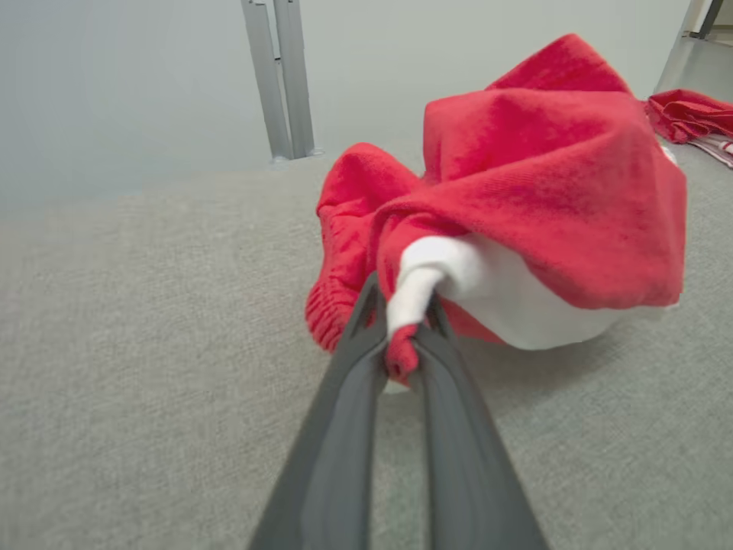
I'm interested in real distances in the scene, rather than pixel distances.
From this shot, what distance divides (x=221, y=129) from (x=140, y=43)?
14.7cm

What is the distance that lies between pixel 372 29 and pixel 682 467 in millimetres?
656

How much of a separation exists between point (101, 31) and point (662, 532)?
686 millimetres

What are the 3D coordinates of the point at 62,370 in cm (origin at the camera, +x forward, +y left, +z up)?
(18.0, 14.4, -4.5)

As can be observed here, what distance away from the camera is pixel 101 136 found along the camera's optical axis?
0.53m

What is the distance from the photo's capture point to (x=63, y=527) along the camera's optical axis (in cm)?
13.4

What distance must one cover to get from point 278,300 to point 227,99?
0.48m

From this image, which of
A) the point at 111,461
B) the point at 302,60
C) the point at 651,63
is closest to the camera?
the point at 111,461

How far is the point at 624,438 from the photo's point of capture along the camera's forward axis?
152mm

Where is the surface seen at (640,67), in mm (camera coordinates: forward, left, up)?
(848, -681, 516)

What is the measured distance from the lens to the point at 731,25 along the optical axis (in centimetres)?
329.6

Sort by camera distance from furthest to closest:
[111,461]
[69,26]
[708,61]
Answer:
[708,61] > [69,26] > [111,461]

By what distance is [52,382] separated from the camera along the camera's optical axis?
176 mm

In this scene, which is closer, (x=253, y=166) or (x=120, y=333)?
(x=120, y=333)

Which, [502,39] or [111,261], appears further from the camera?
[502,39]

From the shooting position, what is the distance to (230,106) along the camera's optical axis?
572 millimetres

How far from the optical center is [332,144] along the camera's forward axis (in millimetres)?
675

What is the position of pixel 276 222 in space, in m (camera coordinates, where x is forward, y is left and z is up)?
(0.268, 0.064, 0.038)

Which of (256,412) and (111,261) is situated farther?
(111,261)

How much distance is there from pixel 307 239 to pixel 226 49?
43.6 centimetres

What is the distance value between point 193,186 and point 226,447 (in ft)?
0.79

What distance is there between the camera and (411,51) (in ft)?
2.04

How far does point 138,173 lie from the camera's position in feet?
1.90
